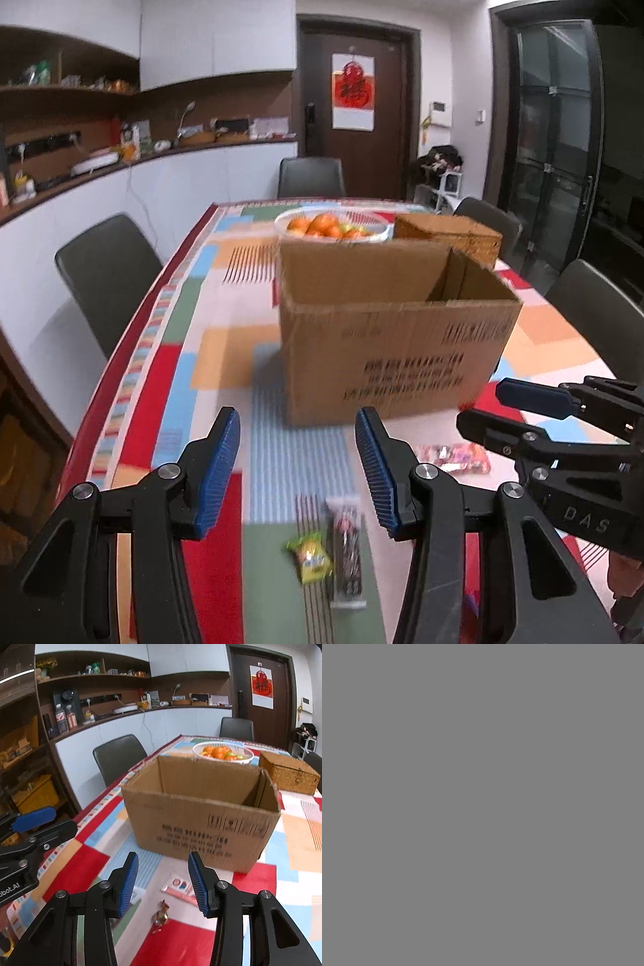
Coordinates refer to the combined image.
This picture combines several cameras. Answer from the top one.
In camera coordinates, point (123, 415) has a depth of 30 cm.
The straight-line distance between the closed wicker box near (450, 233) and point (452, 367) is 42 cm.
Looking through the camera, point (487, 183) is about 168 cm away.
The long dark snack packet near (346, 555) is at a depth of 19 cm.
The estimated depth of the yellow-green candy packet near (309, 558) from the camera is 19 cm.
Looking through the camera, point (452, 367) is about 28 cm away.
